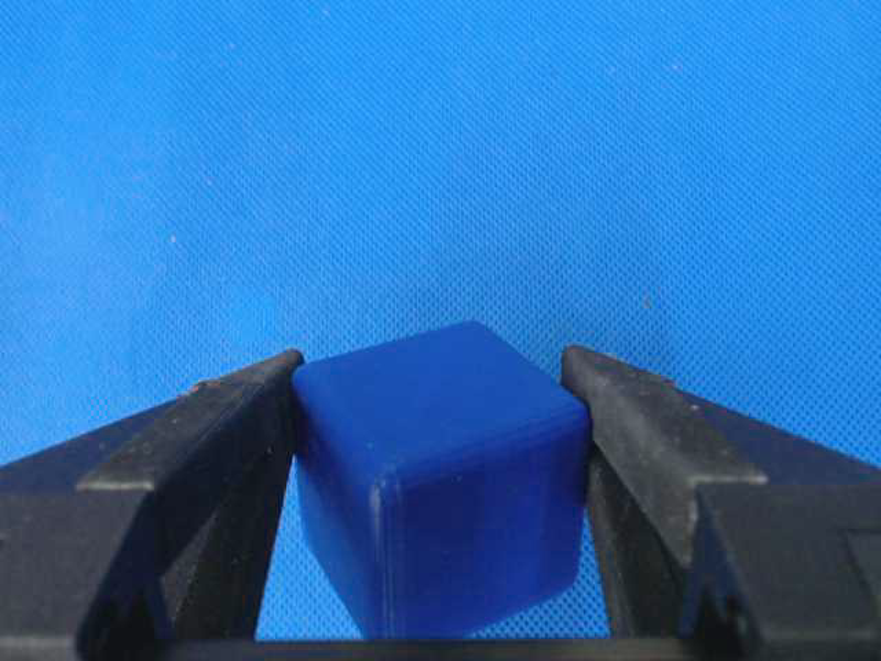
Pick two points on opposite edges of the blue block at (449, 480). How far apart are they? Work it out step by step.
True span ≈ 4.7 cm
Endpoints: (298, 488), (584, 474)
Apparent span = √((584 − 298)² + (488 − 474)²) = 286 px
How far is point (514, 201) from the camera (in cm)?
22.3
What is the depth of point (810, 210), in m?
0.217
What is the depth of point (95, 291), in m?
0.220
